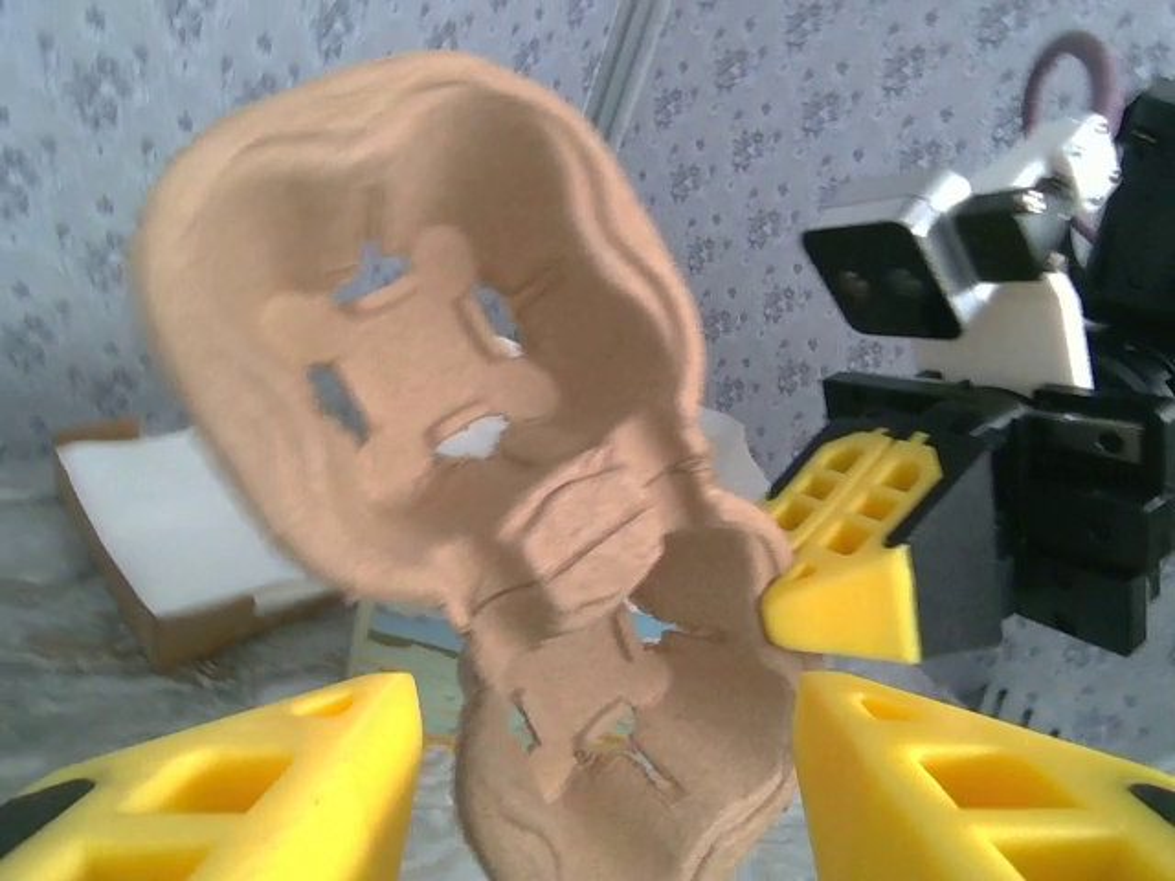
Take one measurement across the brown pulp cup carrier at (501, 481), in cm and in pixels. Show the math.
True size ≈ 9.3 cm
Endpoints: (330, 581), (703, 364)
Size in the image = √((703 - 330)² + (581 - 364)²) = 432 px
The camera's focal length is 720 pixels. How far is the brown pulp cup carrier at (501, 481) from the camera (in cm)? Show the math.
Depth = focal length · true size / size in the image = 720 · 9.3 / 432 = 15.5 cm
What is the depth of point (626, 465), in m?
0.164
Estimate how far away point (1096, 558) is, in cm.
18.7
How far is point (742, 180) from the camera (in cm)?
81.5
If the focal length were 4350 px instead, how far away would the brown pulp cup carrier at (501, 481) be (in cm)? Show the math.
Depth = focal length · true size / size in the image = 4350 · 9.3 / 432 = 93.6 cm
